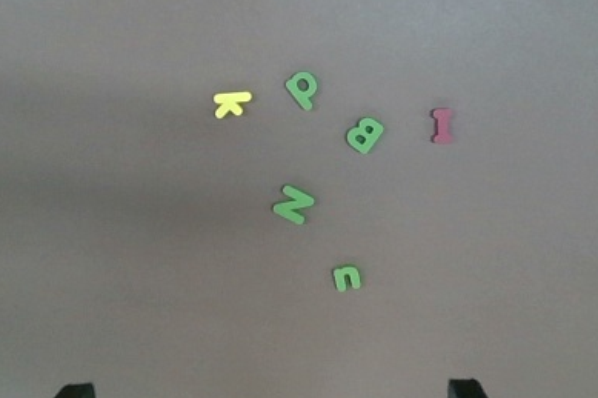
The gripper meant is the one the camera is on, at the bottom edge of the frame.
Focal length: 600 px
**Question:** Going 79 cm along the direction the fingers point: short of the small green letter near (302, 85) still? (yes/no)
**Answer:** No

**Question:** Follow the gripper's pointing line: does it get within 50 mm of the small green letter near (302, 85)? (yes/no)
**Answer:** No

